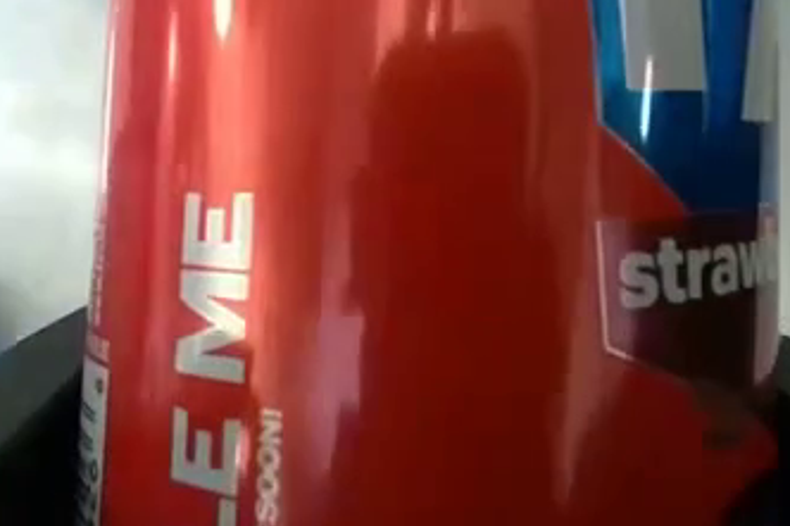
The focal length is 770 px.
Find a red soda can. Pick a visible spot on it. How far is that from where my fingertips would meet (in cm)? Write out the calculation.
Where the fingertips would meet: pixel (398, 315), depth: about 11.0 cm
Red soda can: pixel (434, 308), depth: about 5.6 cm
Forward = object depth - fingertip depth = 5.6 - 11.0 = -5.4 cm
Right of the fingertips: about -0.2 cm
Down from the fingertips: about -1.0 cm
Total distance = sqrt(forward^2 + right^2 + down^2) = sqrt((-5.4)^2 + (-0.2)^2 + (-1.0)^2) = 5.5 cm
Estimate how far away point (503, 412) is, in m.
0.056
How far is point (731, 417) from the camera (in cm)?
6.2
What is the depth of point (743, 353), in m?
0.063
